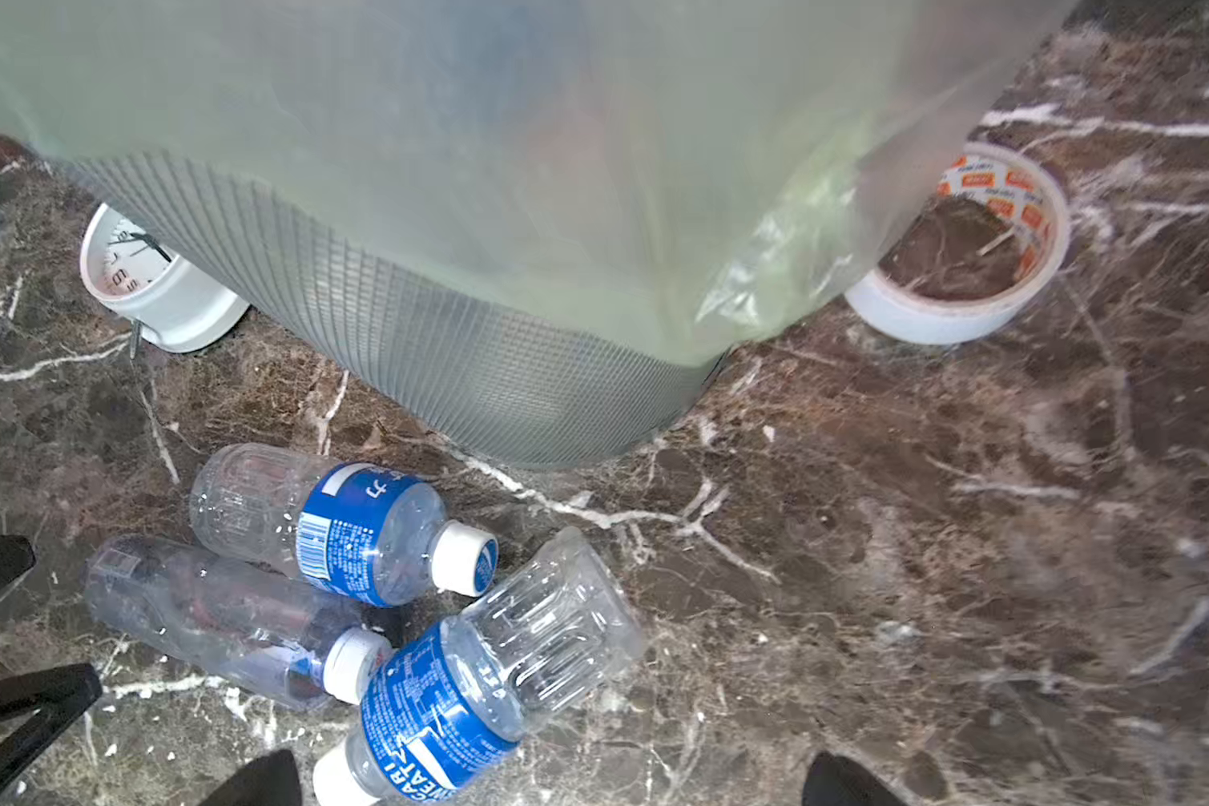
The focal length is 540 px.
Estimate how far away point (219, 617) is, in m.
0.271
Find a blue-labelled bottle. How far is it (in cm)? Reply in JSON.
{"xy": [347, 526], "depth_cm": 25.2}
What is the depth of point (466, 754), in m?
0.224
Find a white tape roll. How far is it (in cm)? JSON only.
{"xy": [993, 175], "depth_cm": 26.6}
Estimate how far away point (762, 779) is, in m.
0.241
